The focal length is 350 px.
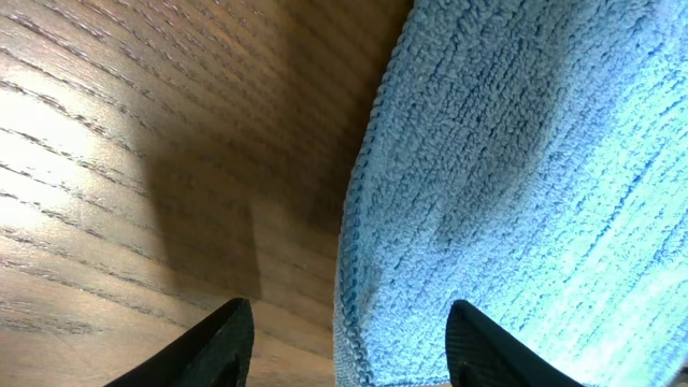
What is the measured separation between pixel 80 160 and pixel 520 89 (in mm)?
113

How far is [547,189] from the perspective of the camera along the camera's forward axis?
0.12m

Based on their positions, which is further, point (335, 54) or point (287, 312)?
point (287, 312)

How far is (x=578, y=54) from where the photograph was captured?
0.10 m

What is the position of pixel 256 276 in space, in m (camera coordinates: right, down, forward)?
(-0.025, 0.023, 0.099)

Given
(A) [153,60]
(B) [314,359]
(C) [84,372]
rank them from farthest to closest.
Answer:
(B) [314,359] → (C) [84,372] → (A) [153,60]

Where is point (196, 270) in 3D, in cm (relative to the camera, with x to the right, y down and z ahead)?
(-4.0, 2.0, 9.2)

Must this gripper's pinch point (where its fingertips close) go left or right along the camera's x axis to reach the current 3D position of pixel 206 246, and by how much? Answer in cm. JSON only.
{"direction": "left", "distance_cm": 3.5}

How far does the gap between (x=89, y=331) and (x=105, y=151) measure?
0.05m

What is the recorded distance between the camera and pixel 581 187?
130 millimetres

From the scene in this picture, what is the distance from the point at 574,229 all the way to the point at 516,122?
0.06m

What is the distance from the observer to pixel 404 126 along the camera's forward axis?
93 millimetres

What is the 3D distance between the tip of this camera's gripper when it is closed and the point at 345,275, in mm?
13

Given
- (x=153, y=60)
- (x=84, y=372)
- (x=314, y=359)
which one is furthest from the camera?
(x=314, y=359)

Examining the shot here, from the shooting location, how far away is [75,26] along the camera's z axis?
6.3cm

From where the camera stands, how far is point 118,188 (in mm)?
77

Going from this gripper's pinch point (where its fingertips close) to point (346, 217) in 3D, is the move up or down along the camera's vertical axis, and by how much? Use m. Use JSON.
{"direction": "up", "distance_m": 0.027}

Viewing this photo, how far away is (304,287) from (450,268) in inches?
2.06

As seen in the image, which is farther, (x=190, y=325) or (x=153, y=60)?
(x=190, y=325)

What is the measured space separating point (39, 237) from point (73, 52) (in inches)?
1.60

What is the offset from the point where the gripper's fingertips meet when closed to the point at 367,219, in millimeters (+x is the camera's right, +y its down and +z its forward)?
(7, -26, 5)

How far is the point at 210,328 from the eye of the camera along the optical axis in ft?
0.24

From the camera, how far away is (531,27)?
0.09 meters

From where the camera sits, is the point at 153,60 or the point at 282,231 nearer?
the point at 153,60

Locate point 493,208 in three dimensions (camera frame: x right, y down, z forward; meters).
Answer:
(0.050, 0.005, 0.118)

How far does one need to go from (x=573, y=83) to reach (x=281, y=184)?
9.5 centimetres

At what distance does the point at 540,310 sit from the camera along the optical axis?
0.16 metres
